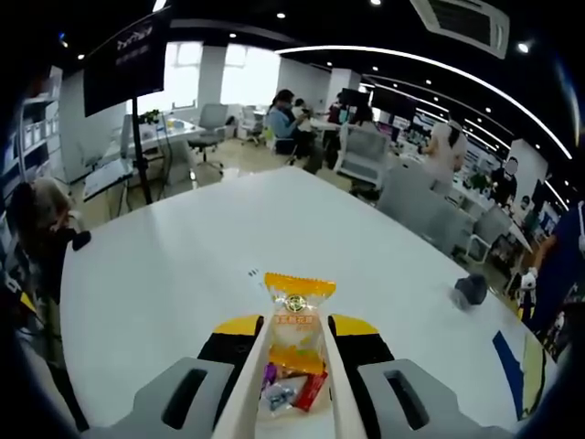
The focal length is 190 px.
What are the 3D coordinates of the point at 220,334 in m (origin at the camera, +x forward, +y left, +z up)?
(0.077, 0.036, -0.052)

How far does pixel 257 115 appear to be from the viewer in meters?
3.706

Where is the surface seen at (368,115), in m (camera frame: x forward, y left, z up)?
(1.756, -0.794, 1.200)

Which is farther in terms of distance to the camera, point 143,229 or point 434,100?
point 434,100

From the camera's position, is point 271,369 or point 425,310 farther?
point 425,310

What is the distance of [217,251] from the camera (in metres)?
0.476

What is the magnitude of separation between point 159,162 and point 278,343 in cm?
398.7

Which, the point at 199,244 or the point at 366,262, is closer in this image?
the point at 199,244

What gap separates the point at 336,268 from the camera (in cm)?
49.3

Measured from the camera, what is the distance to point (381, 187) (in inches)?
68.72

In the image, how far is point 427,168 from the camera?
1445mm

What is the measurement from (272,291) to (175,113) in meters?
4.839

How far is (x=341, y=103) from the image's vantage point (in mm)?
3367

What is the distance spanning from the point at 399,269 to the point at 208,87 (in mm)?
5010

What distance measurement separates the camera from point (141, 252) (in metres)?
0.408

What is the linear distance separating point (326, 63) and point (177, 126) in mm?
5262

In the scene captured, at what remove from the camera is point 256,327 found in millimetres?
88
